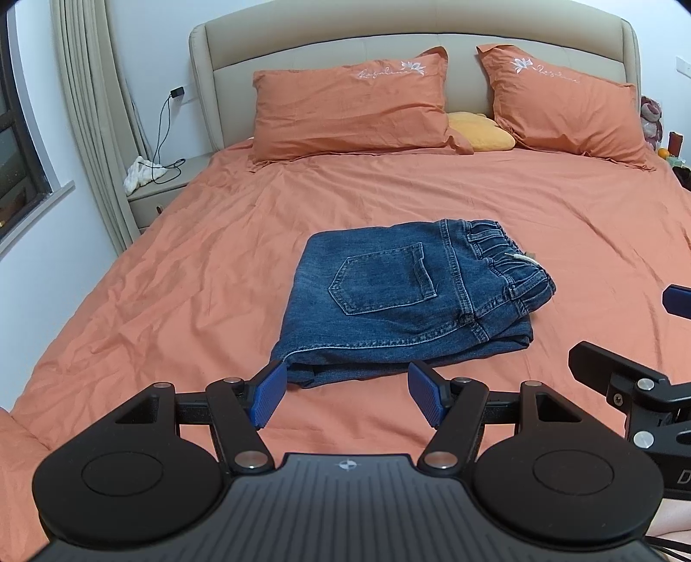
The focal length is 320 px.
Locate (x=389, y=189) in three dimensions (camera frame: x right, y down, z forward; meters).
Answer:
(0.099, -0.213, 0.681)

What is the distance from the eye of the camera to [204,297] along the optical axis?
0.434 metres

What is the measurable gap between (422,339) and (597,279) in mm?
342

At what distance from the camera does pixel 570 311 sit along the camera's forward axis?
1.141ft

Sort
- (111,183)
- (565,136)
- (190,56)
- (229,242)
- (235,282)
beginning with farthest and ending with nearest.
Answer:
(111,183) > (190,56) > (565,136) > (229,242) > (235,282)

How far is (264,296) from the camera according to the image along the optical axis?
433mm

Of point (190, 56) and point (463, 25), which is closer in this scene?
point (463, 25)

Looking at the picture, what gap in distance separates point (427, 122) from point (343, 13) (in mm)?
589

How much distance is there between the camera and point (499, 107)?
0.857 m

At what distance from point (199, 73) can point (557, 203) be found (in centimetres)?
139.9

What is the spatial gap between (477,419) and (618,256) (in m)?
0.583

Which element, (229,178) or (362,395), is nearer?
(362,395)

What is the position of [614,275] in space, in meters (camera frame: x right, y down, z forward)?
(0.445, -0.017, 0.387)

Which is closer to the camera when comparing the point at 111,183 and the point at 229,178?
the point at 229,178

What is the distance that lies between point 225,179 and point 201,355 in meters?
0.721

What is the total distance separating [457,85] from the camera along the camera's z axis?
3.030ft

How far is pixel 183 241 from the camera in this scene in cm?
59.0

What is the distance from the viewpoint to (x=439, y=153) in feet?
2.712

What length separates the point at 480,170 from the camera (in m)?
0.721

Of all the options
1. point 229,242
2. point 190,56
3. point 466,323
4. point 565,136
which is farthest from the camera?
point 190,56

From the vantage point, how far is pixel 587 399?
0.251 m

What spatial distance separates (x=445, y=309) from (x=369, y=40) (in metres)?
1.109

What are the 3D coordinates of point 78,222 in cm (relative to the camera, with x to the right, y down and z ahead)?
(-132.3, -31.3, 114.9)
